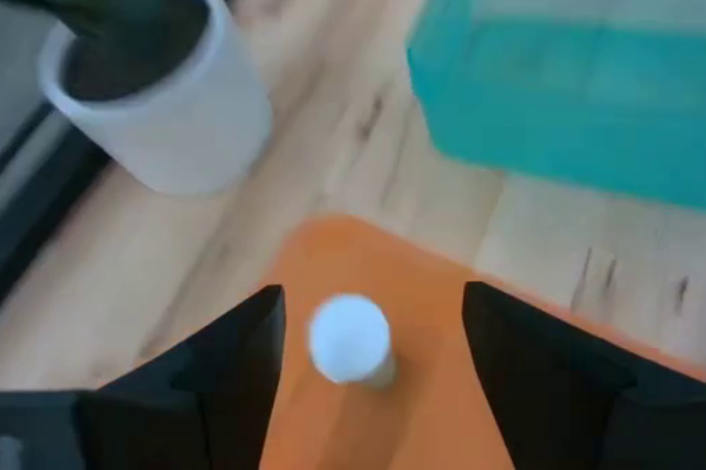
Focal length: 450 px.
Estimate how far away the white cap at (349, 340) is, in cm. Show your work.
Actual size ≈ 2.7 cm
Opposite edges: (349, 294), (349, 380)
Apparent size = 380 − 294 = 86 px
Depth = focal length × actual size ÷ apparent size = 450 × 2.7 ÷ 86 = 14.1 cm
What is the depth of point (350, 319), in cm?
14.4
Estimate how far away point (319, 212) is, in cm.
23.8
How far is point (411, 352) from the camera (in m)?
0.20
